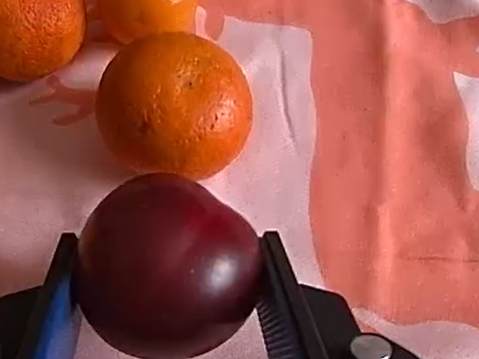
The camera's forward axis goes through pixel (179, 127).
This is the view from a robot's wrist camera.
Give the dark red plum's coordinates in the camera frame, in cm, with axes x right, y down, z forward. [-0.1, 2.9, 9.8]
